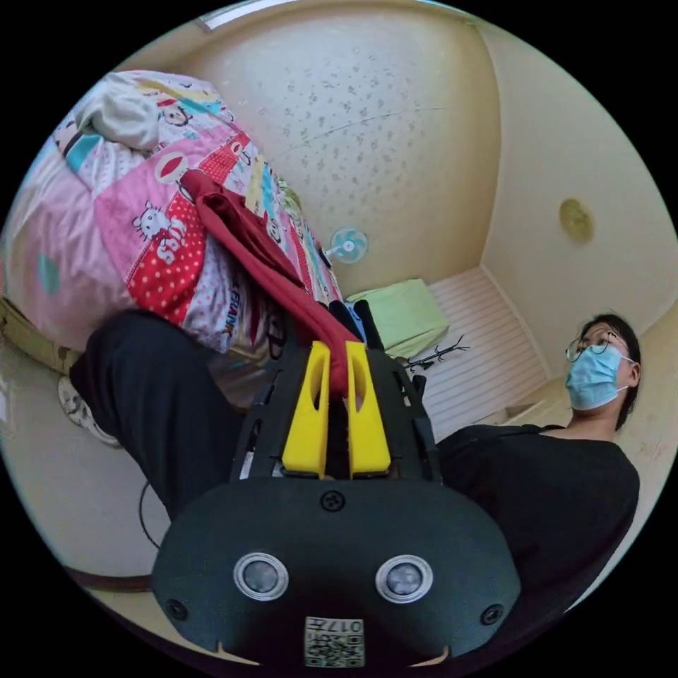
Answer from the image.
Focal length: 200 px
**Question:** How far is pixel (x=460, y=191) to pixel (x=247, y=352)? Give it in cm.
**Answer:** 248.2 centimeters

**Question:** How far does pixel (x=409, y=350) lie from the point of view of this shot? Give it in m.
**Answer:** 2.454 meters

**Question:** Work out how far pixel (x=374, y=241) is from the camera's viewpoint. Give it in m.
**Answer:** 1.973 meters

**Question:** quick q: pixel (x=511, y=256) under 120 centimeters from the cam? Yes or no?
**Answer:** no

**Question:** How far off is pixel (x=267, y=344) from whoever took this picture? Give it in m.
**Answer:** 0.425 meters

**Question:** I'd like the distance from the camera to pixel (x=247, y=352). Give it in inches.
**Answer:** 15.0 inches

